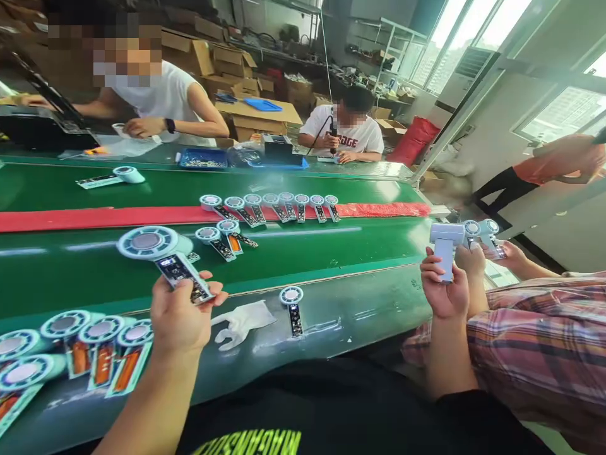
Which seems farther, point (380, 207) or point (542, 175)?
point (542, 175)

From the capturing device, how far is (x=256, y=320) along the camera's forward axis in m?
0.57

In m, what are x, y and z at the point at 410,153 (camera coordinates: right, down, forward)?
(1.489, -1.404, 2.514)

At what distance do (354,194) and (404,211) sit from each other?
954 mm

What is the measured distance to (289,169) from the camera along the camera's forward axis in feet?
3.69

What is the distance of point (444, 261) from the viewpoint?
0.28 m

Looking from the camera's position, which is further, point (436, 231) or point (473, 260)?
point (473, 260)

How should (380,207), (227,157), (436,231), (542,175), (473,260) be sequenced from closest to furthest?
(436,231) < (473,260) < (380,207) < (227,157) < (542,175)

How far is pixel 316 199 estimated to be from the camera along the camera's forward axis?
84.8cm

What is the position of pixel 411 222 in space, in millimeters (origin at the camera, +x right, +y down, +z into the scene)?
(522, -32, 868)

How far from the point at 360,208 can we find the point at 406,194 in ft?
1.70

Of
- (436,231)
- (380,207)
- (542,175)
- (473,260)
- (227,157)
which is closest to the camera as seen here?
(436,231)

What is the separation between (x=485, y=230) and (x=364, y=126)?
3.490ft

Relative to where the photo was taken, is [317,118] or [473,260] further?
[317,118]

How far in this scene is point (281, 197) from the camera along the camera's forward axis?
2.815 ft

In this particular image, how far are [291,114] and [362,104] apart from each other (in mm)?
1905

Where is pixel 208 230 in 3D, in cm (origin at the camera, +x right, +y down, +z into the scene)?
(-28.9, 1.1, 77.5)

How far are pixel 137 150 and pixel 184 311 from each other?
106.4 cm

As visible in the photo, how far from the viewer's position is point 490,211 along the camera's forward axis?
6.223 feet

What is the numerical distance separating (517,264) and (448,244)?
342 millimetres

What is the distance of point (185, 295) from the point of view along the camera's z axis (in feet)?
1.02

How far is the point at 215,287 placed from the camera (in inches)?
13.65

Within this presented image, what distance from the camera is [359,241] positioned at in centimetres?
77.0
